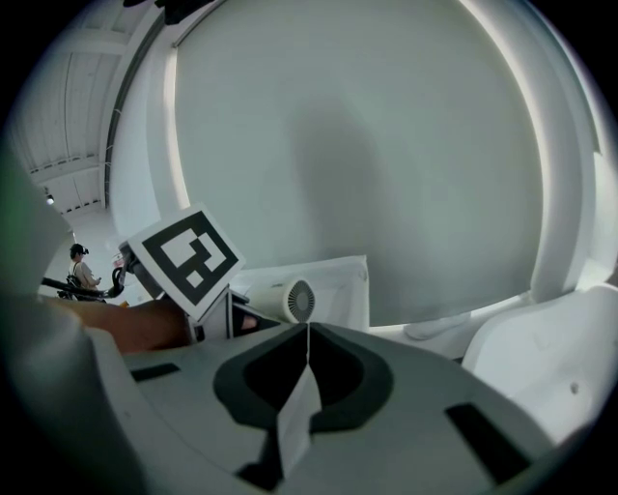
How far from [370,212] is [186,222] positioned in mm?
396

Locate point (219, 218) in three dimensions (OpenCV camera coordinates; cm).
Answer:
(-37.8, -12.4, 54.9)

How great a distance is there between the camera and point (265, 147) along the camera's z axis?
1.280ft

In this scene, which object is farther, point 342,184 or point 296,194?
point 296,194

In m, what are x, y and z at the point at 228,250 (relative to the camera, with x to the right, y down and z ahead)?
(-0.064, 0.003, 0.105)

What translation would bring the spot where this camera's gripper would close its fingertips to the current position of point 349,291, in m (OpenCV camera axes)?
(0.075, 0.023, 0.136)

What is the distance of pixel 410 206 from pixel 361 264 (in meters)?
0.240

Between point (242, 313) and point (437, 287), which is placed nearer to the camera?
point (242, 313)

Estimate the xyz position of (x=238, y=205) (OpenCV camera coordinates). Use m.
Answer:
(-0.261, -0.155, 0.496)

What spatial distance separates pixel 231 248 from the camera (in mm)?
108

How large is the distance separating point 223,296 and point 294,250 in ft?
1.323

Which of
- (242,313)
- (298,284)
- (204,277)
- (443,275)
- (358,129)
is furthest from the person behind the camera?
(443,275)

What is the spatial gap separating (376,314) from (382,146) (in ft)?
1.813

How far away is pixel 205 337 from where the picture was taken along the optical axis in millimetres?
76

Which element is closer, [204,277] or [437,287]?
[204,277]

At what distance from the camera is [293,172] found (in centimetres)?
39.8

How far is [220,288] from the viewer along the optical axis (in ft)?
0.294

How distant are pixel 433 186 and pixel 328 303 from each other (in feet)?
1.288

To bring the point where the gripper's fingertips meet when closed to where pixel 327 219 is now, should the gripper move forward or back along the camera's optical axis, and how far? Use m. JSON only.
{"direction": "forward", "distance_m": 0.315}

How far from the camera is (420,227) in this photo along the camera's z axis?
0.348m

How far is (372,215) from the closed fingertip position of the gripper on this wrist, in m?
0.356

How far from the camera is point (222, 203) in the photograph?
0.517 meters

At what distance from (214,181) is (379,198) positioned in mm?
596

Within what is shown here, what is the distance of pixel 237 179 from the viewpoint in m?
0.460

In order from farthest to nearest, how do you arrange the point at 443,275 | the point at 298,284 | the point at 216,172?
1. the point at 216,172
2. the point at 443,275
3. the point at 298,284

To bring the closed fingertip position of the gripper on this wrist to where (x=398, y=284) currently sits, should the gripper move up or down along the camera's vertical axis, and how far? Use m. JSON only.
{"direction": "down", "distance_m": 0.069}

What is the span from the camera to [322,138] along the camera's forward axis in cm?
34.0
